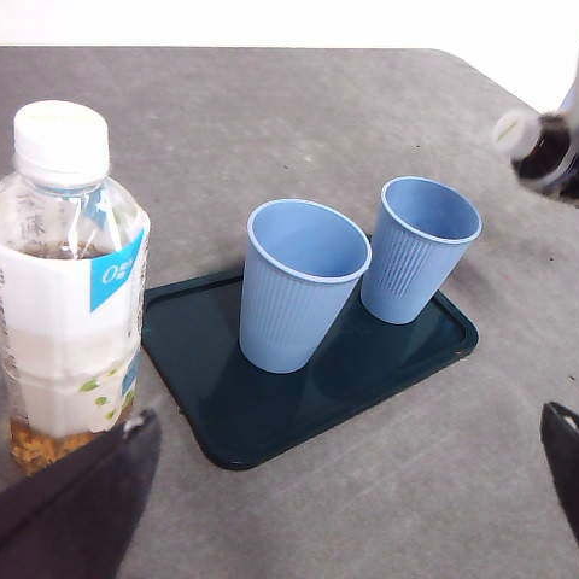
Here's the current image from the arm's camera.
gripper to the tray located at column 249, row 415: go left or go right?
left
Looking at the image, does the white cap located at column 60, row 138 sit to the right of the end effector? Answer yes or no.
no
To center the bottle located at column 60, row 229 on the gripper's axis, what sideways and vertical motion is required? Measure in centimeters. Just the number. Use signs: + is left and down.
10.8, -2.1
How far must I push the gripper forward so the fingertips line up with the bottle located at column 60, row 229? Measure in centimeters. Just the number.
9.2
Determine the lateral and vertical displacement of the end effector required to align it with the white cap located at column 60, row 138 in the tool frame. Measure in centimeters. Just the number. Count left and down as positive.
10.0, -5.4
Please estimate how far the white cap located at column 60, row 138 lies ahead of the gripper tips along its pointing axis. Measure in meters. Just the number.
0.088
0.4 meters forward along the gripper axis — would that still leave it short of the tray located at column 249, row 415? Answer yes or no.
no
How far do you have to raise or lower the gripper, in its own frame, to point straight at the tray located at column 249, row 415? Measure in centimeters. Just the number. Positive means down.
13.8
